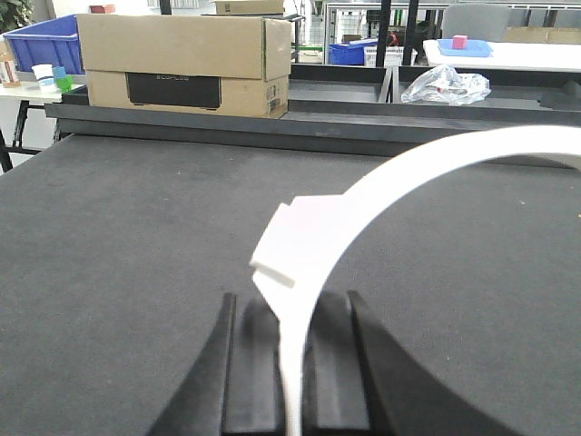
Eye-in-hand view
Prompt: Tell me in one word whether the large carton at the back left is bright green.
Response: Brown

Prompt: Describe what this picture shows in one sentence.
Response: A gripper with a curved white object in front of it is over a mostly empty dark surface, with boxes, containers and a plastic bag along the far side.

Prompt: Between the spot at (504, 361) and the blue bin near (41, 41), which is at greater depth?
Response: The blue bin near (41, 41) is the more distant one.

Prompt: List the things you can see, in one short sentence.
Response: I can see a dark gray surface, cardboard boxes, a clear plastic bag, blue containers, a white curved object and dark gripper fingers.

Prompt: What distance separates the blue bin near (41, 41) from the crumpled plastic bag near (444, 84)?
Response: Around 1613 millimeters.

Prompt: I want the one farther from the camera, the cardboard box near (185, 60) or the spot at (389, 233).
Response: The cardboard box near (185, 60) is the farther one.

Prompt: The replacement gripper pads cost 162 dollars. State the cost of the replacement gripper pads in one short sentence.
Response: The replacement gripper pads cost 162 dollars.

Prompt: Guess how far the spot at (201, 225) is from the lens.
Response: About 808 millimeters from the camera.

